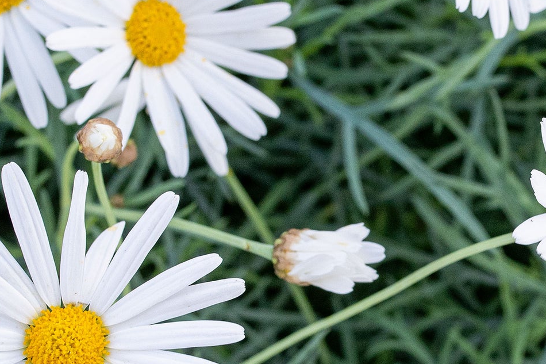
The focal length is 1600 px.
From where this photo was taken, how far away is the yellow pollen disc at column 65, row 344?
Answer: ~24.2 cm.
